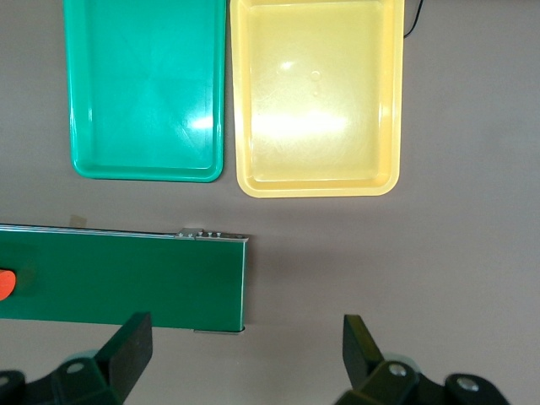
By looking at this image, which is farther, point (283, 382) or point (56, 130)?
point (283, 382)

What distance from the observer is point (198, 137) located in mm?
552

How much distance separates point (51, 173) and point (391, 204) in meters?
0.594

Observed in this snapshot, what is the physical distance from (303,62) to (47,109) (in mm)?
440

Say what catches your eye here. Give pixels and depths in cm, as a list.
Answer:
- dark-green conveyor belt (127, 278): 51.9 cm
- yellow tray (317, 97): 54.1 cm

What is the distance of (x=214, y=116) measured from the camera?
54.2cm

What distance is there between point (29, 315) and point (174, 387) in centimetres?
28.3

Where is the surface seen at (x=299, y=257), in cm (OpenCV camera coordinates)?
(4.9, 9.5, 57.7)

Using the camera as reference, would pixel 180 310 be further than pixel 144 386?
No

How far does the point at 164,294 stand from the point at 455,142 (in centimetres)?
54.2

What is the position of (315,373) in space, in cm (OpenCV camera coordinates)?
(8.2, 31.7, 60.7)

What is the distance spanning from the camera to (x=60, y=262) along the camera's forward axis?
518 mm

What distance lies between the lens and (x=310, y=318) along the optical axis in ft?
1.943

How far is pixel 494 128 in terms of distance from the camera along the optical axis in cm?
54.2

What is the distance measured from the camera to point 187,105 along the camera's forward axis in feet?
1.793

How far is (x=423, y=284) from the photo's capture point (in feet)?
1.903

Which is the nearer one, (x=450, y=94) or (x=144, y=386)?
(x=450, y=94)

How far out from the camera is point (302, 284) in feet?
1.915
